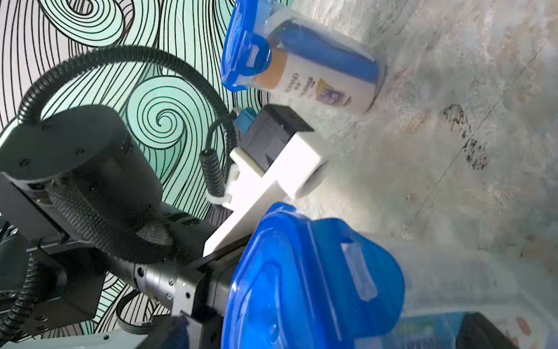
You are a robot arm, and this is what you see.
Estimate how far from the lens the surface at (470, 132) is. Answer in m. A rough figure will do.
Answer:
0.21 m.
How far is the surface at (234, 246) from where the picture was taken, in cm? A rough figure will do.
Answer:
The camera is 19 cm from the surface at (234, 246).
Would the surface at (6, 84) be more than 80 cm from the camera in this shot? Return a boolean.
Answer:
False
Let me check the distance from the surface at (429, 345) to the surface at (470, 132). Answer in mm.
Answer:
It comes to 169 mm.
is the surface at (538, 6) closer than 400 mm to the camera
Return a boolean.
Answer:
True
